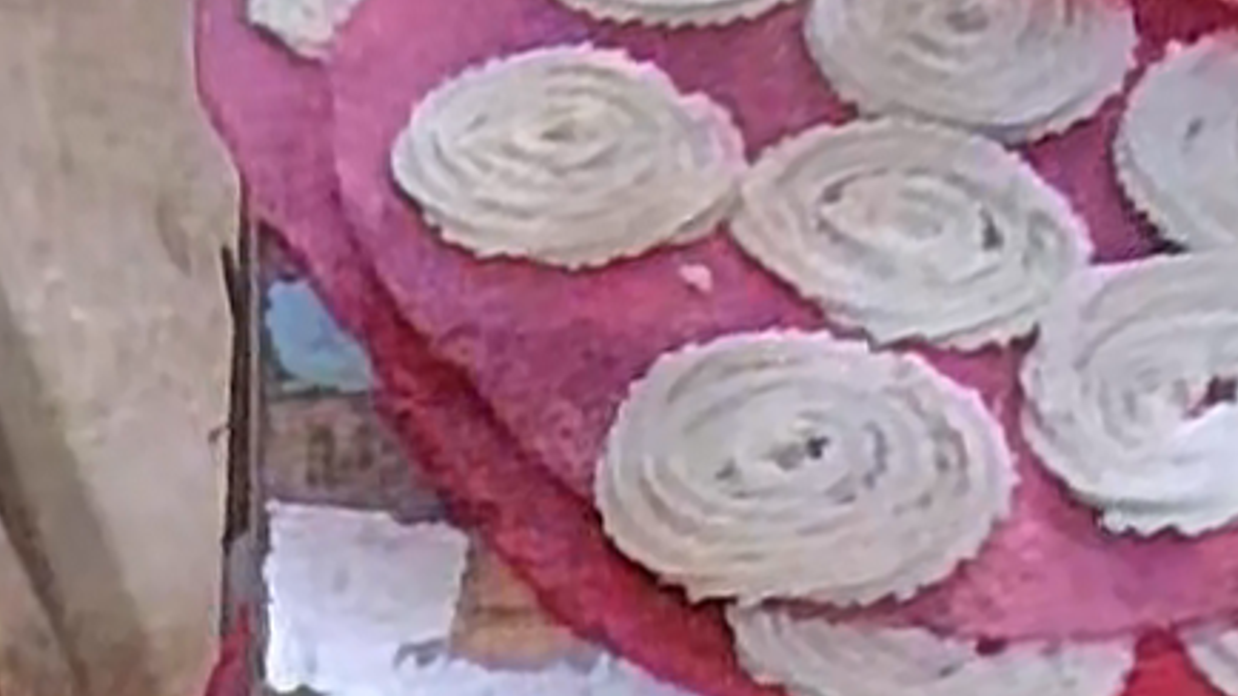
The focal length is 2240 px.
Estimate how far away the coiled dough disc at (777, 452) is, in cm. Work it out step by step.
Endpoints: (595, 465), (1015, 476)
Real span ≈ 9.1 cm
Span in pixels = √((1015 − 595)² + (476 − 465)²) = 420 px
Distance from the camera = focal length × real span ÷ span in pixels = 2240 × 9.1 ÷ 420 = 48.5 cm
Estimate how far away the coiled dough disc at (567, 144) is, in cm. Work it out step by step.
Endpoints: (389, 157), (746, 159)
Real span ≈ 8.9 cm
Span in pixels = √((746 − 389)² + (159 − 157)²) = 357 px
Distance from the camera = focal length × real span ÷ span in pixels = 2240 × 8.9 ÷ 357 = 55.8 cm
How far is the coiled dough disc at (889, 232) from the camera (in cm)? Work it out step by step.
Endpoints: (731, 232), (1088, 234)
Real span ≈ 8.6 cm
Span in pixels = √((1088 − 731)² + (234 − 232)²) = 357 px
Distance from the camera = focal length × real span ÷ span in pixels = 2240 × 8.6 ÷ 357 = 54.0 cm
